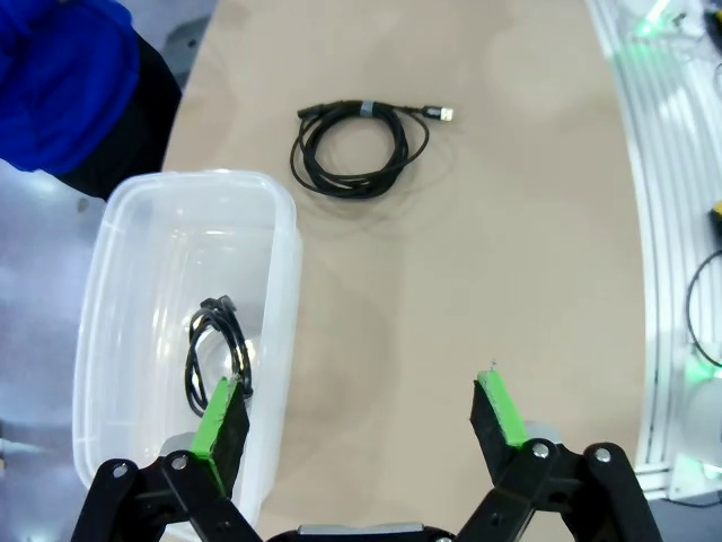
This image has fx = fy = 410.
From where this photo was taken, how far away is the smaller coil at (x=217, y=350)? From the viewpoint of this photo, the smaller coil at (x=217, y=350) is 43 centimeters away.
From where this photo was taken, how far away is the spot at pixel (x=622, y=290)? From the viewpoint of this photo, the spot at pixel (x=622, y=290) is 37 centimeters away.
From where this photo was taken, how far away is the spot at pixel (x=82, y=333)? From the viewpoint of this photo, the spot at pixel (x=82, y=333) is 34 centimeters away.
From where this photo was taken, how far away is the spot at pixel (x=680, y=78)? From the viewpoint of this photo, the spot at pixel (x=680, y=78) is 54 centimeters away.
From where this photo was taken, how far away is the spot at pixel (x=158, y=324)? From the viewpoint of this photo, the spot at pixel (x=158, y=324) is 44 centimeters away.
